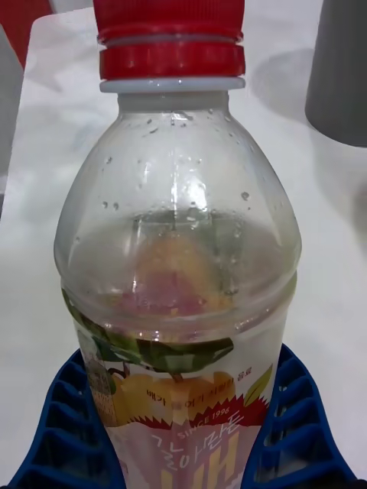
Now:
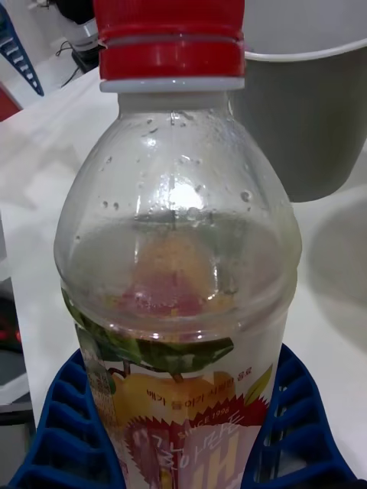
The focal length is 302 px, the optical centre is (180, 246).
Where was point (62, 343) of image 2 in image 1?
[48, 215]
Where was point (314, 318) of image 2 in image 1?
[349, 253]
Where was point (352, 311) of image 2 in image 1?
out of view
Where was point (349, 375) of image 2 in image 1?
out of view
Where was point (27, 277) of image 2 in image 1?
[30, 148]
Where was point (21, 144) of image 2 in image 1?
[62, 36]
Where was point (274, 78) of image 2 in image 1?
out of view
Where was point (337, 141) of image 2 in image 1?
out of view
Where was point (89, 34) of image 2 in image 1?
out of view
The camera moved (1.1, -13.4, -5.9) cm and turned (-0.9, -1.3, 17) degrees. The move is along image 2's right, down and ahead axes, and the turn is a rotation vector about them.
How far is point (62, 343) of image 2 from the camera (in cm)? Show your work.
In image 1: (48, 215)
Lens distortion: small
Without the rotation = (48, 215) rotated by (0.9, 1.3, -17) degrees = (52, 249)
Shift in y = 249 − 343 = -94 px
Pixels from centre = 249 − 246 = 3 px
Depth = (focal length × move down − pixels from centre × move ahead) / shift = (302 × (-13.4) − 3 × (-5.9)) / (-94) = (-4046.8 − (-17.7)) / (-94) = -4029.1 / (-94) = 42.9 cm
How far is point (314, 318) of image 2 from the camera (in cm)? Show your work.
In image 1: (349, 253)
Lens distortion: small
Without the rotation = (349, 253) rotated by (0.9, 1.3, -17) degrees = (352, 197)
Shift in y = 197 − 318 = -121 px
Pixels from centre = 197 − 246 = -49 px
Depth = (focal length × move down − pixels from centre × move ahead) / shift = (302 × (-13.4) − (-49) × (-5.9)) / (-121) = (-4046.8 − 289.1) / (-121) = -4335.9 / (-121) = 35.8 cm
